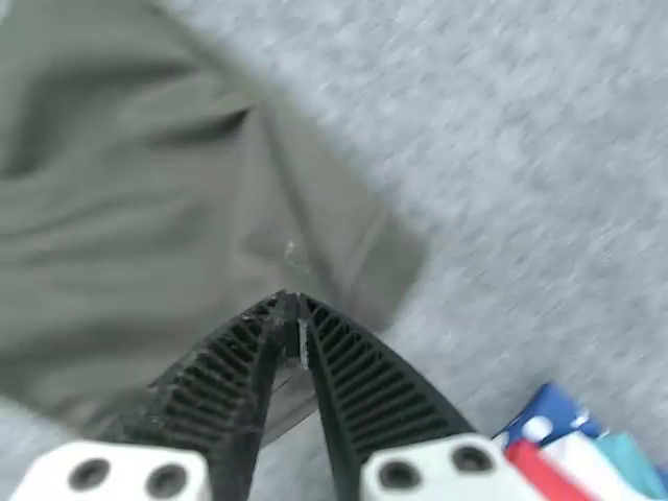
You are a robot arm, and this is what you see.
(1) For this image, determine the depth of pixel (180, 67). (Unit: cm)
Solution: 18.6
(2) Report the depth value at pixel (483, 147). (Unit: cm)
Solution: 21.1
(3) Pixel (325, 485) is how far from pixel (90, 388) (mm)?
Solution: 123
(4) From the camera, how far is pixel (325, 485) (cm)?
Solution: 24.1
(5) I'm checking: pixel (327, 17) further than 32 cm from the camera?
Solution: no
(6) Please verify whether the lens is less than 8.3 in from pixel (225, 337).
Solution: yes
